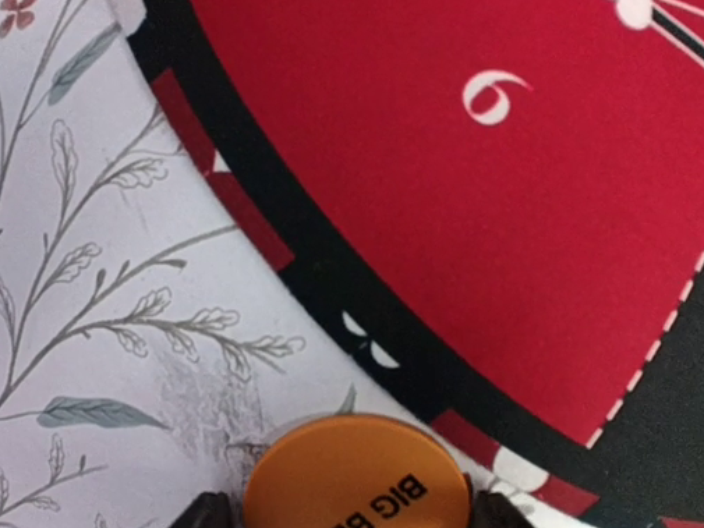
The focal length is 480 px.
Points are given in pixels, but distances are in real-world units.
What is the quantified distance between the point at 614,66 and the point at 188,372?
0.351 feet

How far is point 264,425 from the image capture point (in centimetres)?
9.1

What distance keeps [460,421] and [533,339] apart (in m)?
0.022

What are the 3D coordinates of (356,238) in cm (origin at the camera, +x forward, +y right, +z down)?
(8.6, 0.1, -0.5)

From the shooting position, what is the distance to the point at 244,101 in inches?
3.30

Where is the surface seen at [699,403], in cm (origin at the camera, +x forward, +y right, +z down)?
(8.8, 8.2, 3.2)

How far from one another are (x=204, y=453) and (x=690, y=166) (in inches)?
4.78

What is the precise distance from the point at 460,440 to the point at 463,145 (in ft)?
0.189

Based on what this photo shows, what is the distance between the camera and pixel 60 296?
0.089 metres

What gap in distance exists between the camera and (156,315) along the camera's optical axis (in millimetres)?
89

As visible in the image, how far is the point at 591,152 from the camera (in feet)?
0.274

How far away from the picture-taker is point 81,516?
0.094 meters

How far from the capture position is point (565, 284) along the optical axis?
8.6 cm

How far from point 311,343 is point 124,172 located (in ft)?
0.166

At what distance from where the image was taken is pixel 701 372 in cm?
8.8

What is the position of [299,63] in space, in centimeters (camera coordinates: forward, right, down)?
(8.3, -1.0, -3.7)

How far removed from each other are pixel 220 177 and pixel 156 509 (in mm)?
76

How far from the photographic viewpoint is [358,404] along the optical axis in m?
0.090
